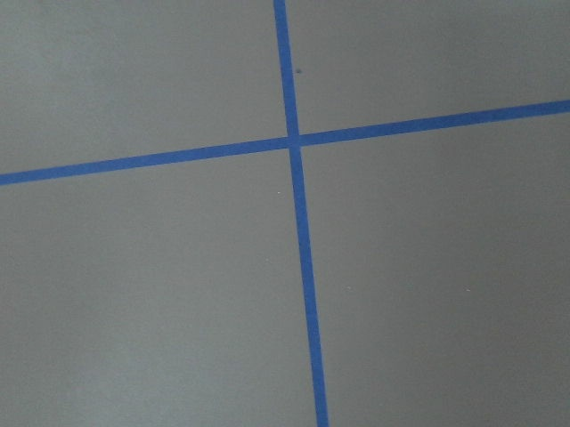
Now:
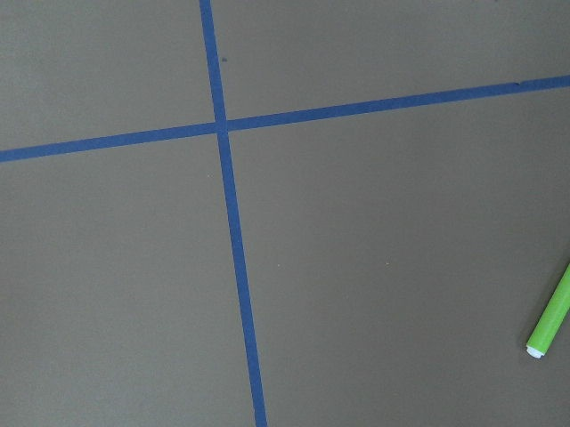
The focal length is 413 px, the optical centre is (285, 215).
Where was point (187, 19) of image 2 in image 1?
[261, 28]
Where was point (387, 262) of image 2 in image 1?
[466, 290]
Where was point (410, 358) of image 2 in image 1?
[486, 391]
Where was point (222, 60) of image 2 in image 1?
[296, 72]
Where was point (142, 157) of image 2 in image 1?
[212, 171]
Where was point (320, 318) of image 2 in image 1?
[390, 345]
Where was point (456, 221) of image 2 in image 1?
[544, 248]
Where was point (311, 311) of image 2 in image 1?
[381, 337]
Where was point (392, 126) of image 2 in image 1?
[477, 144]
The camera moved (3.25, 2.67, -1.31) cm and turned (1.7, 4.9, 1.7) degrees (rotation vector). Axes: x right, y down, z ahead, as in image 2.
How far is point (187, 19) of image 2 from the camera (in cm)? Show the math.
In image 1: (261, 28)
Lens distortion: small
With the camera's turn undone = (261, 28) rotated by (-1.7, -4.9, -1.7) degrees = (220, 42)
Shift in x = 220 - 187 = 33 px
Pixels from centre = 220 - 285 = -65 px
Depth = (focal length * move right - pixels from centre * move ahead) / shift = (413 * 3.25 - (-65) * (-1.31)) / 33 = (1342.25 - 85.15) / 33 = 1257.1 / 33 = 38.1 cm
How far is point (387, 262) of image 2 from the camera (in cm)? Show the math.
In image 1: (466, 290)
Lens distortion: small
With the camera's turn undone = (466, 290) rotated by (-1.7, -4.9, -1.7) degrees = (428, 295)
Shift in x = 428 - 387 = 41 px
Pixels from centre = 428 - 285 = 143 px
Depth = (focal length * move right - pixels from centre * move ahead) / shift = (413 * 3.25 - 143 * (-1.31)) / 41 = (1342.25 - (-187.33)) / 41 = 1529.58 / 41 = 37.3 cm
